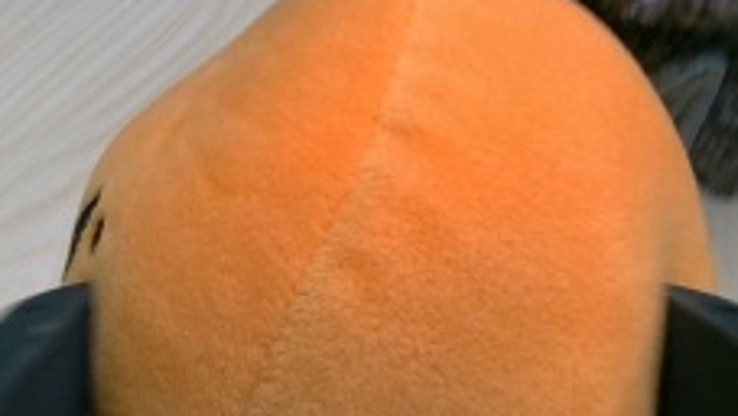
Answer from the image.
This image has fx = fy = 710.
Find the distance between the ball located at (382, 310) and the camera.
6.9 cm
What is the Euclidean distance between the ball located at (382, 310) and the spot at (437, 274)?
0.7 cm
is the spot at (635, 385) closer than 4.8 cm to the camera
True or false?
false
